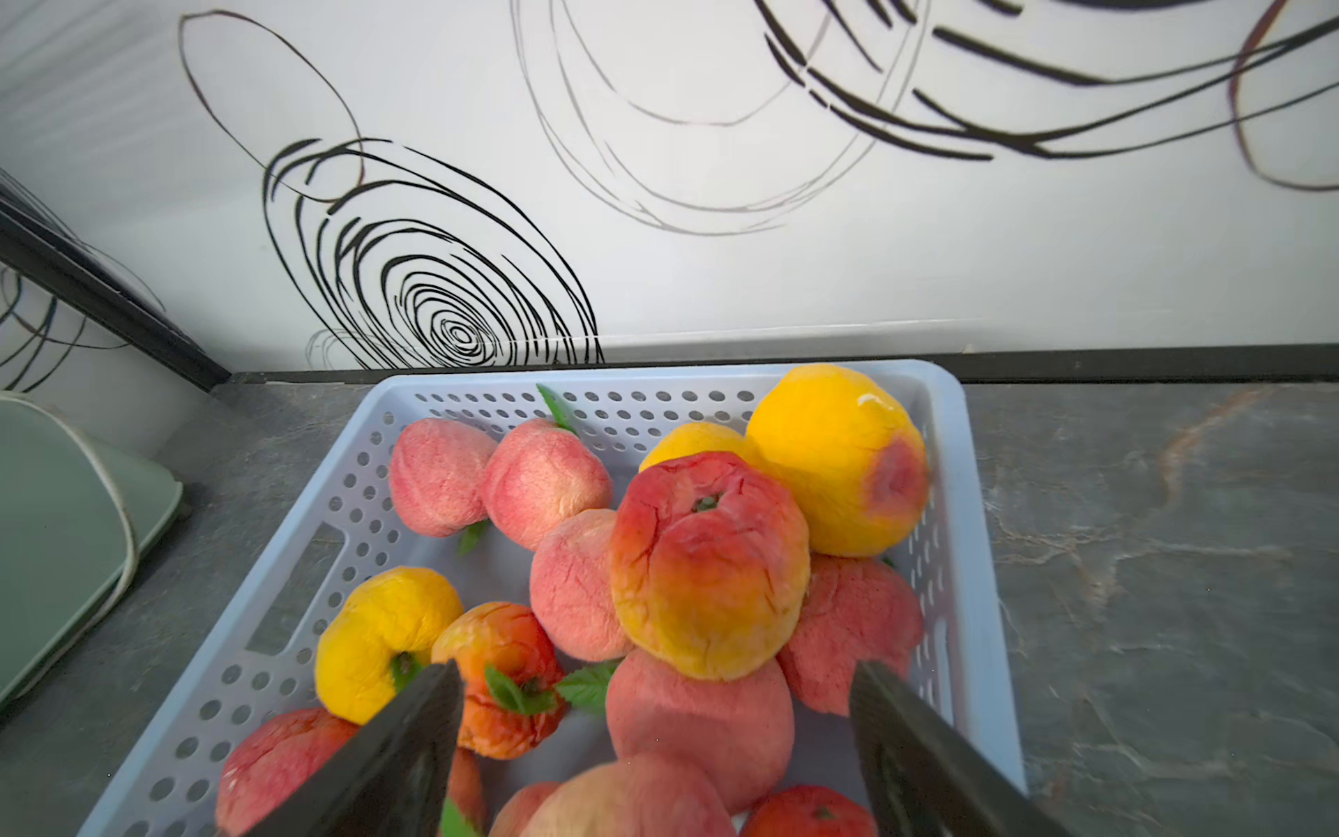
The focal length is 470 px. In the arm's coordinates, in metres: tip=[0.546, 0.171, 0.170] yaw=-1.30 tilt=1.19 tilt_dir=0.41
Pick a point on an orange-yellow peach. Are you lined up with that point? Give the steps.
Orange-yellow peach: pixel (708, 547)
Where the gripper would land if it went straight down: (740, 746)
Offset right in the image ≈ 0.007 m, after correcting for the viewing angle (in raw pixels, the point is left of the landing spot)
Offset up in the image ≈ 0.039 m
Image right, in the arm's axes = (cos(yaw), sin(yaw)) = (cos(-1.30), sin(-1.30)) = (0.267, -0.964)
Image up, in the arm's axes = (-sin(yaw), cos(yaw)) = (0.964, 0.267)
Move = offset right · image right + offset up · image up = 0.007 · (0.267, -0.964) + 0.039 · (0.964, 0.267) = (0.039, 0.004) m
Goal = tip + move = (0.546, 0.171) + (0.039, 0.004) = (0.585, 0.175) m
Distance to move = √(0.039² + 0.004²) = 0.039 m
Lined up (within 0.02 m)? 0.039 ≥ 0.02, so no
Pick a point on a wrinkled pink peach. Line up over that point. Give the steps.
Wrinkled pink peach: pixel (443, 451)
Where the gripper would land if it went straight down: (740, 746)
Offset right in the image ≈ -0.162 m
Offset up in the image ≈ 0.144 m
Image right, in the arm's axes = (cos(yaw), sin(yaw)) = (cos(-1.30), sin(-1.30)) = (0.267, -0.964)
Image up, in the arm's axes = (-sin(yaw), cos(yaw)) = (0.964, 0.267)
Move = offset right · image right + offset up · image up = -0.162 · (0.267, -0.964) + 0.144 · (0.964, 0.267) = (0.096, 0.195) m
Goal = tip + move = (0.546, 0.171) + (0.096, 0.195) = (0.642, 0.366) m
Distance to move = √(0.096² + 0.195²) = 0.217 m
Lined up before the move (within 0.02 m)? 0.217 ≥ 0.02, so no
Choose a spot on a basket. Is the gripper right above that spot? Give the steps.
Basket: pixel (225, 704)
Where the gripper would land if it went straight down: (740, 746)
Offset right in the image ≈ -0.256 m
Offset up in the image ≈ 0.023 m
Image right, in the arm's axes = (cos(yaw), sin(yaw)) = (cos(-1.30), sin(-1.30)) = (0.267, -0.964)
Image up, in the arm's axes = (-sin(yaw), cos(yaw)) = (0.964, 0.267)
Move = offset right · image right + offset up · image up = -0.256 · (0.267, -0.964) + 0.023 · (0.964, 0.267) = (-0.046, 0.253) m
Goal = tip + move = (0.546, 0.171) + (-0.046, 0.253) = (0.500, 0.424) m
Distance to move = √((-0.046)² + 0.253²) = 0.257 m
Lined up (within 0.02 m)? 0.257 ≥ 0.02, so no
